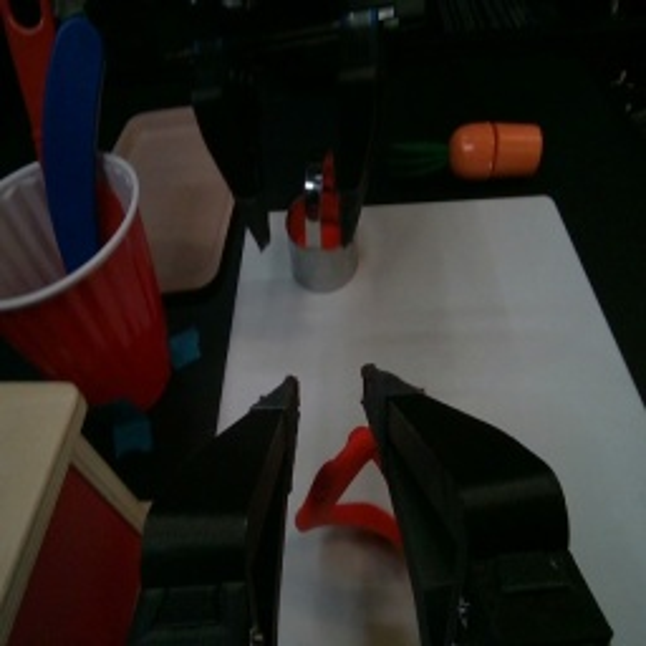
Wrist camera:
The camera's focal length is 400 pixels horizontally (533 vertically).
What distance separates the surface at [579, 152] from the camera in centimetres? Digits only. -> 38.7
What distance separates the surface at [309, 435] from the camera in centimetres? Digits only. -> 25.5
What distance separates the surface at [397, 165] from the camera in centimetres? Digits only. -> 38.6
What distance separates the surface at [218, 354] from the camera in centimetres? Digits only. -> 29.2
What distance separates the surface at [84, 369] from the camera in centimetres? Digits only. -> 22.0
